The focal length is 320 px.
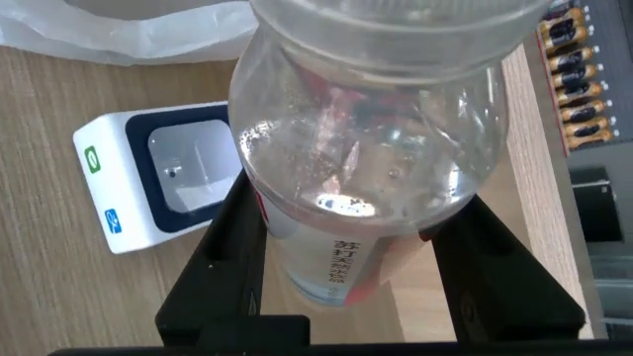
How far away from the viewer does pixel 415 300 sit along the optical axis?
438 mm

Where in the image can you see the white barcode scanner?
[163, 183]

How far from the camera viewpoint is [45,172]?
0.733 feet

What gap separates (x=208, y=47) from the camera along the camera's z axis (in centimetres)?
26.1

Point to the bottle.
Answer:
(371, 168)

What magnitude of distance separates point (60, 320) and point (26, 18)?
191mm

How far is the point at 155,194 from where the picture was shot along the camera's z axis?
0.222 meters

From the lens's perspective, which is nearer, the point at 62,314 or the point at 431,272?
the point at 62,314

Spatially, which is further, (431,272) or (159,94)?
(431,272)

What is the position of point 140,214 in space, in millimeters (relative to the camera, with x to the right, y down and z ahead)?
(-117, 25, 217)

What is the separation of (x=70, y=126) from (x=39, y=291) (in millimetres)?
117

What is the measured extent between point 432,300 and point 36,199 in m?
0.427

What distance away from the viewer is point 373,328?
0.482 metres

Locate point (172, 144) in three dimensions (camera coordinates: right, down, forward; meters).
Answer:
(-0.106, -0.024, 0.239)

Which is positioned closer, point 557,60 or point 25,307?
point 25,307

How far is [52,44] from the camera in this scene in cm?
21.4

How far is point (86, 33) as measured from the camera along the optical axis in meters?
0.201

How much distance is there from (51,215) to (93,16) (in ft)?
0.451

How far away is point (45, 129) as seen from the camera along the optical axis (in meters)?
0.227
